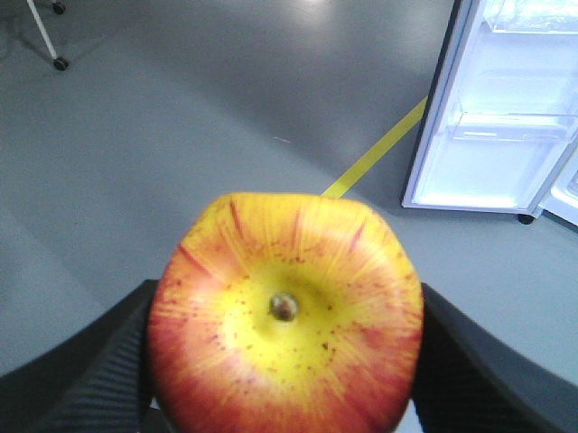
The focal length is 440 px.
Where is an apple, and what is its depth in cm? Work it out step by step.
Position in the image: (285, 319)
Edges: (150, 313), (422, 313)
Apparent size = 422 - 150 = 272 px
Actual size: about 6.1 cm
Depth = focal length * actual size / apparent size = 440 * 6.1 / 272 = 9.9 cm
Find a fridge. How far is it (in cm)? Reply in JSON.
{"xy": [497, 151], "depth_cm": 115.7}
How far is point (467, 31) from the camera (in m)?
0.90
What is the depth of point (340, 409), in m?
0.09
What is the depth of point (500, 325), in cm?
118.6
